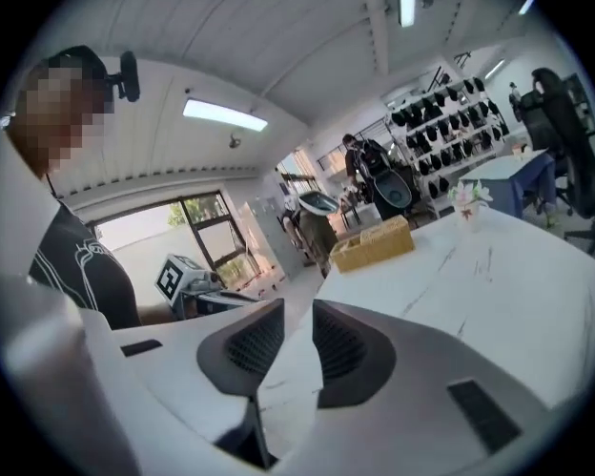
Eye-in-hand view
i need the depth for the wicker basket at pixel (373, 245)

0.48 m.

i need the depth for the spot at (335, 269)

0.64 m.

i need the depth for the spot at (166, 208)

2.23 m.

i need the depth for the spot at (285, 293)

2.65 m.

i need the depth for the spot at (171, 246)

2.18 m.

i need the depth for the spot at (382, 265)

0.46 m.

I want to know how far the spot at (316, 356) is from the camera.

0.27 m.

how far the wicker basket at pixel (373, 245) from the spot at (285, 293)

2.45 m.

